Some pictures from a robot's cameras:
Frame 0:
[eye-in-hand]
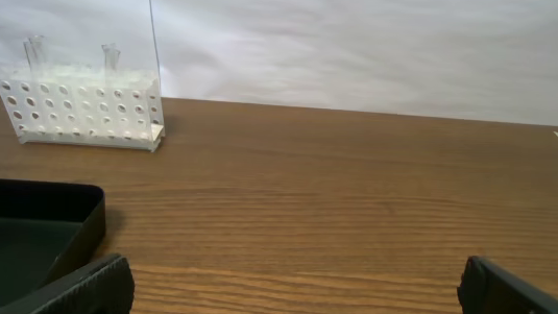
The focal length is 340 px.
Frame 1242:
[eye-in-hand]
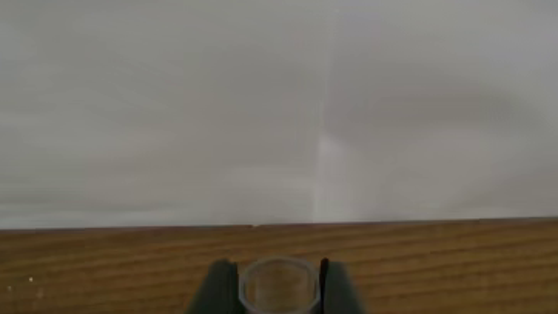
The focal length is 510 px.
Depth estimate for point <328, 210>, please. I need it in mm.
283 millimeters
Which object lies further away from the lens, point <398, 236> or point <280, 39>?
point <398, 236>
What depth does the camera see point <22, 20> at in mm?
215 millimeters
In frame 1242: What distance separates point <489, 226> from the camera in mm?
291 millimeters
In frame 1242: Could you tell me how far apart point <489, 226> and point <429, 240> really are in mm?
39 millimeters
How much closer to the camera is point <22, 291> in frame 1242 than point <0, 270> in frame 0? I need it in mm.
39 millimeters
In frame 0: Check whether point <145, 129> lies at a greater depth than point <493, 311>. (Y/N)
Y
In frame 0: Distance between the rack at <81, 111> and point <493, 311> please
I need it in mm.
496 millimeters
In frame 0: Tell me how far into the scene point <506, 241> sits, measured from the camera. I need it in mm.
357 millimeters
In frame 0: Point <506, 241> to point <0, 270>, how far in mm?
487 millimeters
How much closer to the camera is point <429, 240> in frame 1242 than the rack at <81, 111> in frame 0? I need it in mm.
175 millimeters
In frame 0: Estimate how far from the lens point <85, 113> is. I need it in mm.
457 millimeters
